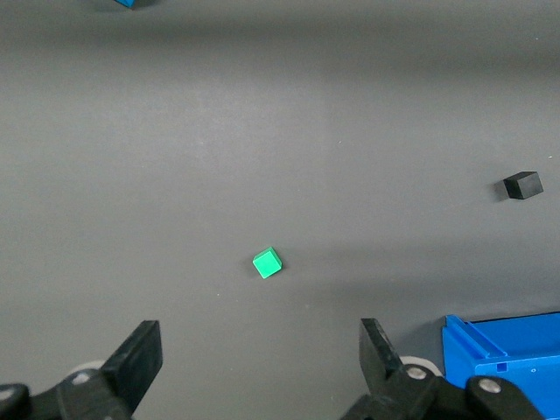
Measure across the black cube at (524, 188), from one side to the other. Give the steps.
Physical size ~ 4.3 cm
Opposite edges: (518, 173), (528, 197)
Size in pixels = sqrt((528 - 518)**2 + (197 - 173)**2) = 26 px
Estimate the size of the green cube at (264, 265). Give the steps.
Physical size ~ 4.4 cm
Opposite edges: (256, 270), (279, 256)
Size in pixels = sqrt((279 - 256)**2 + (270 - 256)**2) = 27 px
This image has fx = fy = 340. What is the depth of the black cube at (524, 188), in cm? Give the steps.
Depth = focal length * physical size / size in pixels = 340 * 4.3 / 26 = 56.2 cm
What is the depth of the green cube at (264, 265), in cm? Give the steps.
Depth = focal length * physical size / size in pixels = 340 * 4.4 / 27 = 55.4 cm
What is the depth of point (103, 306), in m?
0.616
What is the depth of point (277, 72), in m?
0.560
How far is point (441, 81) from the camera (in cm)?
55.7
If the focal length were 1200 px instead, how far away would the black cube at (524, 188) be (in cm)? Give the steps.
Depth = focal length * physical size / size in pixels = 1200 * 4.3 / 26 = 198.5 cm
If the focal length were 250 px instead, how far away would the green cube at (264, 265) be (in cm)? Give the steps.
Depth = focal length * physical size / size in pixels = 250 * 4.4 / 27 = 40.7 cm
